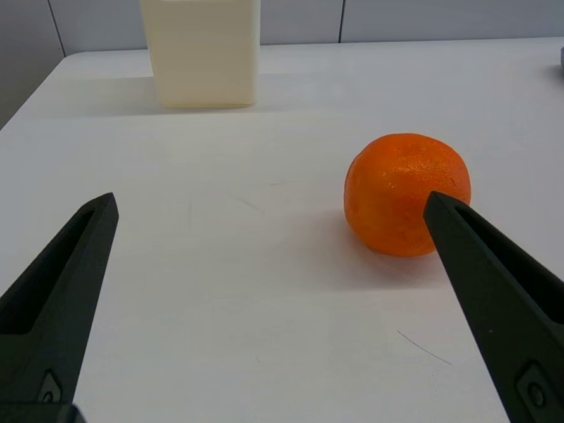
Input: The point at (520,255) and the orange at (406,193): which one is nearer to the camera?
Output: The point at (520,255)
